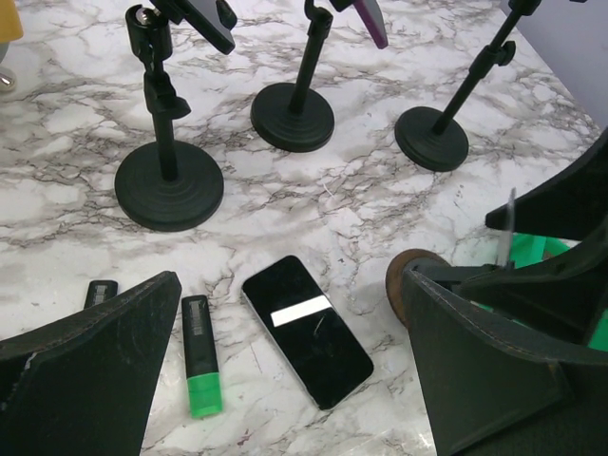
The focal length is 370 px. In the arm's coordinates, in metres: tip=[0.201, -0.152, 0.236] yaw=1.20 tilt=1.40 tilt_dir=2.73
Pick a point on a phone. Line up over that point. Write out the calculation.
Phone: at (330, 361)
Spot straight below the gripper: (243, 374)
Offset right in the image ~ 0.081 m
Offset up in the image ~ 0.013 m
Image right, in the arm's axes = (cos(yaw), sin(yaw)) = (cos(1.20), sin(1.20)) = (0.362, 0.932)
Image up, in the arm's axes = (-sin(yaw), cos(yaw)) = (-0.932, 0.362)
Move = offset right * image right + offset up * image up = 0.081 * (0.362, 0.932) + 0.013 * (-0.932, 0.362) = (0.017, 0.080) m
Target = tip + move = (0.201, -0.152) + (0.017, 0.080) = (0.218, -0.072) m
Length of the move = sqrt(0.017**2 + 0.080**2) = 0.082 m
Lined up already (within 0.02 m)? 0.082 >= 0.02, so no
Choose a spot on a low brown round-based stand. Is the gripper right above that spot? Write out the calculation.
Low brown round-based stand: at (408, 260)
Spot straight below the gripper: (243, 374)
Offset right in the image ~ 0.144 m
Offset up in the image ~ 0.097 m
Image right, in the arm's axes = (cos(yaw), sin(yaw)) = (cos(1.20), sin(1.20)) = (0.362, 0.932)
Image up, in the arm's axes = (-sin(yaw), cos(yaw)) = (-0.932, 0.362)
Move = offset right * image right + offset up * image up = 0.144 * (0.362, 0.932) + 0.097 * (-0.932, 0.362) = (-0.038, 0.169) m
Target = tip + move = (0.201, -0.152) + (-0.038, 0.169) = (0.163, 0.017) m
Length of the move = sqrt((-0.038)**2 + 0.169**2) = 0.173 m
Lined up (within 0.02 m)? 0.173 >= 0.02, so no
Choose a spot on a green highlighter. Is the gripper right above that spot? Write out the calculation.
Green highlighter: at (199, 342)
Spot straight below the gripper: (243, 374)
Offset right in the image ~ -0.041 m
Offset up in the image ~ 0.023 m
Image right, in the arm's axes = (cos(yaw), sin(yaw)) = (cos(1.20), sin(1.20)) = (0.362, 0.932)
Image up, in the arm's axes = (-sin(yaw), cos(yaw)) = (-0.932, 0.362)
Move = offset right * image right + offset up * image up = -0.041 * (0.362, 0.932) + 0.023 * (-0.932, 0.362) = (-0.036, -0.030) m
Target = tip + move = (0.201, -0.152) + (-0.036, -0.030) = (0.165, -0.182) m
Length of the move = sqrt((-0.036)**2 + (-0.030)**2) = 0.047 m
Lined up (within 0.02 m)? 0.047 >= 0.02, so no
